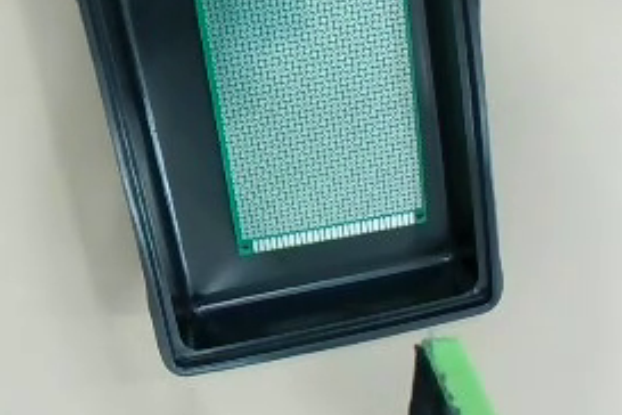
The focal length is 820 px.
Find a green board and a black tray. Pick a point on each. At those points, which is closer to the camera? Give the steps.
Green board: at (301, 28), depth ≈ 30.4 cm
Black tray: at (226, 308), depth ≈ 33.5 cm
Compare the depths: 30.4 < 33.5
Closer to the camera: green board
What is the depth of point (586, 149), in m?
0.325
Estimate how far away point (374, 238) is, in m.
0.331
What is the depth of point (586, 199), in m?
0.332
